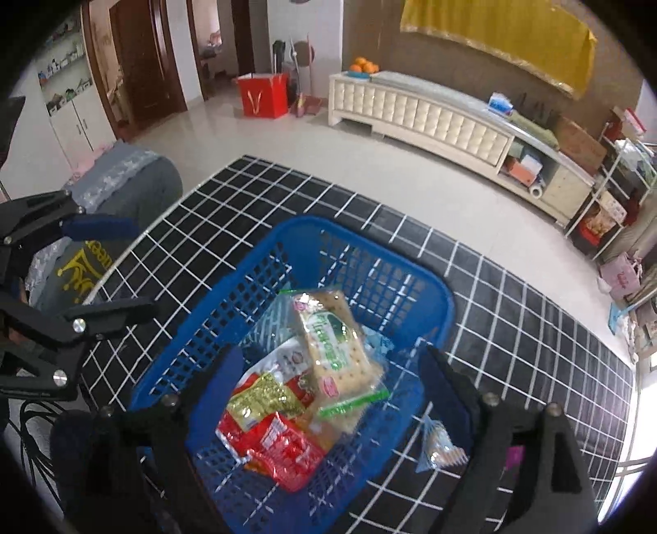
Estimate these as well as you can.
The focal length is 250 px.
What is the direct line distance between the red packet near <283, 447> and the green-labelled cracker pack near <334, 339>? Answer in centimeters. 12.1
What is the direct line distance between the blue basket near <430, 295> and the black grid-patterned counter near <513, 328>? Answer in centimeters. 22.7
What is the direct line distance between the yellow-green packet near <265, 401> and pixel <116, 337>? Answer in centimeters. 17.0
What is the direct line distance between pixel <291, 382> and pixel <434, 184>? Answer in centimeters. 125.3
What is the direct line distance between pixel <195, 291> and pixel <487, 223>? Answer in centimeters. 122.5
What is the direct line distance between pixel <460, 346> and pixel <358, 153>? Answer in centimeters. 129.0
